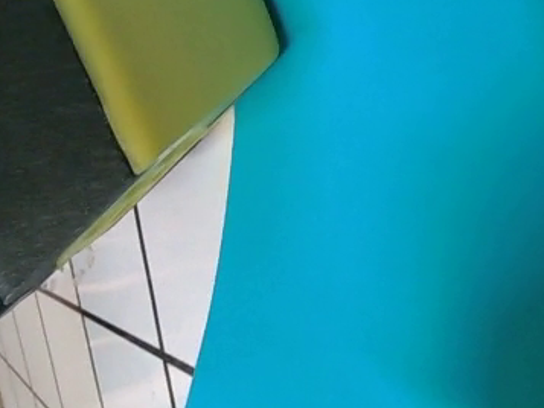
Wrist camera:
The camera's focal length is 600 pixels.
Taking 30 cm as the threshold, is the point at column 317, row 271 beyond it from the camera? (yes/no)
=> no
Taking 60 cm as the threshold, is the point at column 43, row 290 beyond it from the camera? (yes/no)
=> no
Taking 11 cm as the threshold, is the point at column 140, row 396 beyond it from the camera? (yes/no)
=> yes
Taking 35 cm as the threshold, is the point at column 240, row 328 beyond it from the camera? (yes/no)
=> no
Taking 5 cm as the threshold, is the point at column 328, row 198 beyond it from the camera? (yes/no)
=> yes
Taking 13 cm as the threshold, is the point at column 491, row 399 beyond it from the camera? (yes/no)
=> no
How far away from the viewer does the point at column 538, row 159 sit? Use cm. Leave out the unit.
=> 8.0
